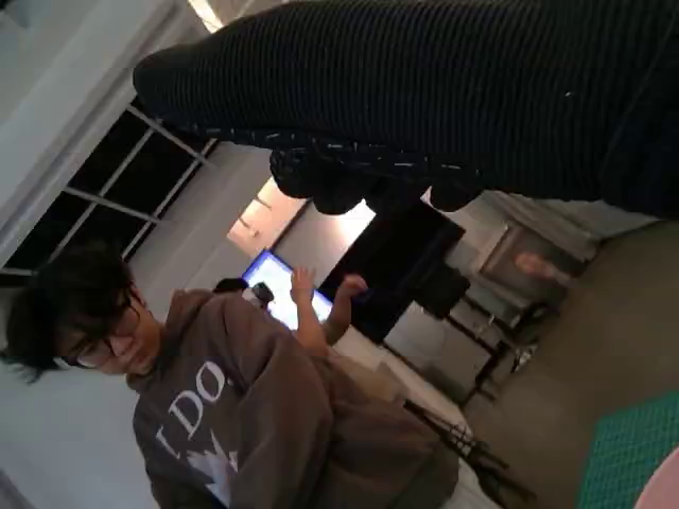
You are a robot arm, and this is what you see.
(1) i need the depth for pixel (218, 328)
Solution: 747 mm.
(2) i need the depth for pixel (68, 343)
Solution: 623 mm.
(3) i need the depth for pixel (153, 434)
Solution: 766 mm.
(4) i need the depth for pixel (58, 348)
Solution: 620 mm.
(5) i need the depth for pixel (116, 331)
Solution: 656 mm.
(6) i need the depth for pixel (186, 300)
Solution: 804 mm.
